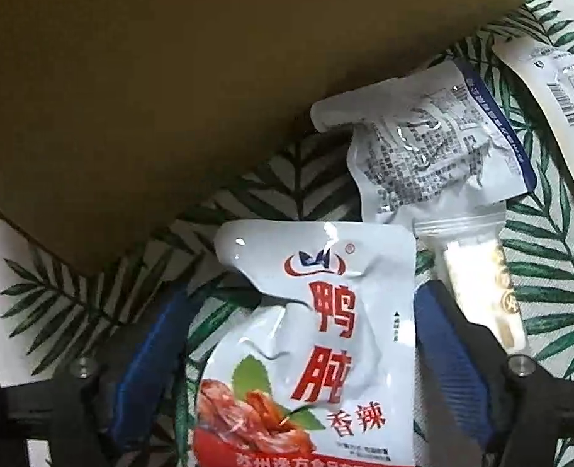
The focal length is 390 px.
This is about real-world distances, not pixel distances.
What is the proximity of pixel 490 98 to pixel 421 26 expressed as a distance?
0.144 feet

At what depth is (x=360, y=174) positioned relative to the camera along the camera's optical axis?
12.2 cm

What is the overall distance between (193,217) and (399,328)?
0.265ft

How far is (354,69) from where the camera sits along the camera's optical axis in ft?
0.433

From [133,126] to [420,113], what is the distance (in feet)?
0.336

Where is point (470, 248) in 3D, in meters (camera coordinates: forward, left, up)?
(0.112, -0.057, -0.006)

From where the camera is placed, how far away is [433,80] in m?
0.146

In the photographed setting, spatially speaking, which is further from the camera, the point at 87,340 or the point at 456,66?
the point at 456,66

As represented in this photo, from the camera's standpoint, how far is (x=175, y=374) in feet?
0.378

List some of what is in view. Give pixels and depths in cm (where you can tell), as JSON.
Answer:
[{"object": "cardboard box", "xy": [206, 7], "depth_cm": 7.3}, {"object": "white-and-red snack pouch", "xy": [311, 367], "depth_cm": 9.6}, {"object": "small clear-wrapped cream bar", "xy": [475, 278]}]

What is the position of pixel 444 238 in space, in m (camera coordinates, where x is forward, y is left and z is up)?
(0.115, -0.050, -0.002)

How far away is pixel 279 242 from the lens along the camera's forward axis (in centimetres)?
11.5

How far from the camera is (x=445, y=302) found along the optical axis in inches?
3.92

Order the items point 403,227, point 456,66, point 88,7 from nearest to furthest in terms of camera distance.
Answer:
point 88,7 < point 403,227 < point 456,66

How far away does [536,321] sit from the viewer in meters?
0.115

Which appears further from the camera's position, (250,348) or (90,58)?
(250,348)

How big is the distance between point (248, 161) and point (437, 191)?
6.8 cm

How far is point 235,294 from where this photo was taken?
0.413ft
